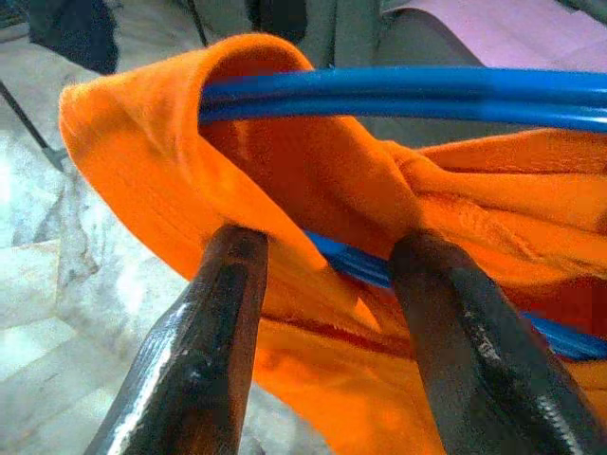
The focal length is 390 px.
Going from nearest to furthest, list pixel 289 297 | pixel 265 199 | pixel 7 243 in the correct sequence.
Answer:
pixel 265 199
pixel 289 297
pixel 7 243

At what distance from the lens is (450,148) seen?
0.273 feet

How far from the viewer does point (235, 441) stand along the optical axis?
0.06m

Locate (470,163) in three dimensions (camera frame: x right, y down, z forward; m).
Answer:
(0.034, -0.013, 0.081)

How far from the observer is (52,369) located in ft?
2.44

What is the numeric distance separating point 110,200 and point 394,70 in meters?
0.09

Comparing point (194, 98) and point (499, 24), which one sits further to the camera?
point (499, 24)

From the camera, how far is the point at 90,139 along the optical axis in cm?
9.1

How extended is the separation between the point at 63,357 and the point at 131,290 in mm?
175

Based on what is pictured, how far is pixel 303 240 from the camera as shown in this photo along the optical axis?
3.64 inches

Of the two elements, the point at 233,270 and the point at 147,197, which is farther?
the point at 147,197

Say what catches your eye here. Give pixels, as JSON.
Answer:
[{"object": "blue hanger", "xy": [398, 94]}]

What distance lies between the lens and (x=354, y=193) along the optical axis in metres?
0.09

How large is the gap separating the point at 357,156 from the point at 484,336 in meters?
0.04

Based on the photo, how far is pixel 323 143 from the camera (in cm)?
8.3

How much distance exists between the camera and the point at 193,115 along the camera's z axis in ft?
0.21

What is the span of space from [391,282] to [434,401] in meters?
0.03

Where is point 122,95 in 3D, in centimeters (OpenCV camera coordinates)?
(-3.5, -2.5, 7.3)
